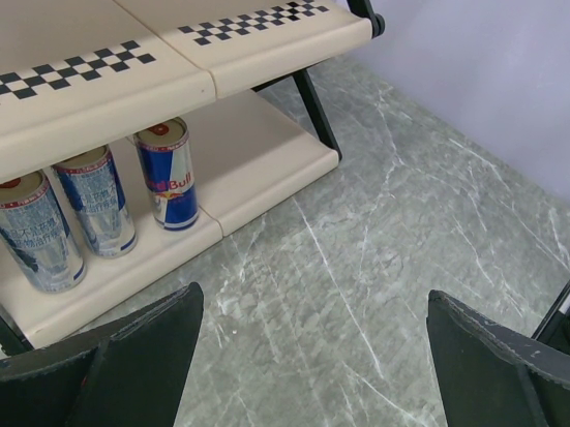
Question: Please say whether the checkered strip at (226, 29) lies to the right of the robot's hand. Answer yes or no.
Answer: No

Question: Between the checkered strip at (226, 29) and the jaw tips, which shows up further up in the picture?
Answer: The checkered strip at (226, 29)

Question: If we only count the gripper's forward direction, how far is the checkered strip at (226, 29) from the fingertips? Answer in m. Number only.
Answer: 0.344

